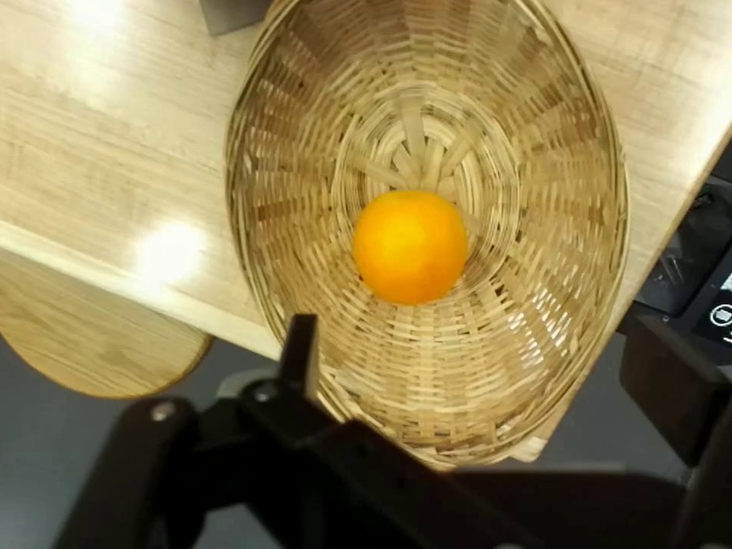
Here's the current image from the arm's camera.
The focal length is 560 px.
Q1. From the camera's point of view, which is nearer: the tan woven basket at column 431, row 363 or the orange at column 411, row 248?
A: the orange
B: the tan woven basket
A1. A

Q2. narrower than 7cm, the orange at column 411, row 248?
A: Yes
B: No
A2. A

Q3. What's the distance between the orange at column 411, row 248 and the tan woven basket at column 431, row 363?
A: 4.9cm
B: 18.6cm
C: 12.0cm
D: 7.7cm
A3. D

